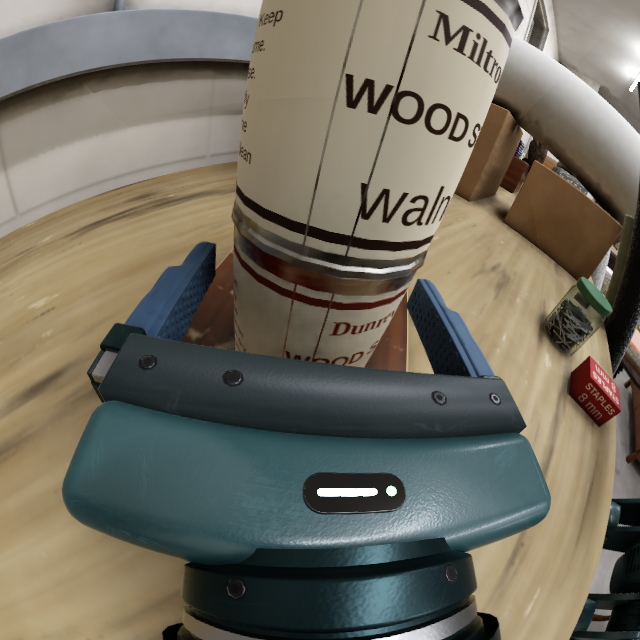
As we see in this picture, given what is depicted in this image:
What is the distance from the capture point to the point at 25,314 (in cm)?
17.4

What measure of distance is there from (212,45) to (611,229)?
97.0cm

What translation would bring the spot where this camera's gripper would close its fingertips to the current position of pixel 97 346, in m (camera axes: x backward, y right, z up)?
(-0.029, -0.179, -0.046)

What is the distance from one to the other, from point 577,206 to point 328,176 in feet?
2.658

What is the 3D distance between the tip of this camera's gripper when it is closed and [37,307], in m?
0.284

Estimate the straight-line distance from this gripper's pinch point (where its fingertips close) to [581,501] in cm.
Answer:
33.3

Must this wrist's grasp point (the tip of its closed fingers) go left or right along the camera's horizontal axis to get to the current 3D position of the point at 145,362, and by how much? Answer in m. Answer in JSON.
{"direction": "left", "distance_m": 0.038}

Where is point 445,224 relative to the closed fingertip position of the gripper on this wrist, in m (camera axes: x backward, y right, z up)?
(-0.342, 0.245, 0.161)

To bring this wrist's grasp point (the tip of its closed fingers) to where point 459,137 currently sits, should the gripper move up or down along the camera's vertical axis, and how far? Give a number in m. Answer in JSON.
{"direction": "up", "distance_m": 0.027}

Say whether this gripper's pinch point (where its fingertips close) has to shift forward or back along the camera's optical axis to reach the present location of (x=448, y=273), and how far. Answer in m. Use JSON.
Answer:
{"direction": "forward", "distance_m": 0.209}

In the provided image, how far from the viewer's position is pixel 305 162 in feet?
0.219

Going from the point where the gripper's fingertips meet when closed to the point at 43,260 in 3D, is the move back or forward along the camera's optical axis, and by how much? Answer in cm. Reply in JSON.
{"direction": "forward", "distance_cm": 7.4}

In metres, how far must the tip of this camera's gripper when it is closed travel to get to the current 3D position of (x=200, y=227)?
0.239

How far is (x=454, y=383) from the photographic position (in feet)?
0.235

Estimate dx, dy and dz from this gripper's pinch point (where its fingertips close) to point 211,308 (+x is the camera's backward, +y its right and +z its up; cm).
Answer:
(-5.7, -8.2, -1.6)

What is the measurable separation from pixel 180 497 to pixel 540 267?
0.719 metres

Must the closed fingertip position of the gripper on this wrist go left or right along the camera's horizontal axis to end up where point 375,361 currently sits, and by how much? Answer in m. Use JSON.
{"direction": "right", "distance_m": 0.042}

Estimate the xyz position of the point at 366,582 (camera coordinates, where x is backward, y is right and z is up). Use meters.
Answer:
(-0.026, 0.006, -0.034)

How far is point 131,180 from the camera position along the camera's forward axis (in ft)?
1.467

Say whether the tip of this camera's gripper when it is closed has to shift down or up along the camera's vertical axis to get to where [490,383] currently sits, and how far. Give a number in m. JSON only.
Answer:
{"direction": "down", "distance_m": 0.044}
